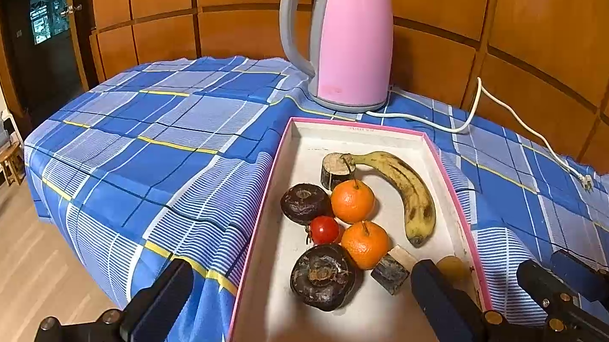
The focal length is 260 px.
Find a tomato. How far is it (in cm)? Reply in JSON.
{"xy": [324, 229], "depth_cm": 20.8}
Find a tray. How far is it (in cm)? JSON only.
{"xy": [382, 337], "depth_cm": 15.9}
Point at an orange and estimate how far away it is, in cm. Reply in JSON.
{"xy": [364, 244], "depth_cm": 18.5}
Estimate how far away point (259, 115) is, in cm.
40.2
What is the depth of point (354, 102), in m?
0.398
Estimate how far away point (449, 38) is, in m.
0.420
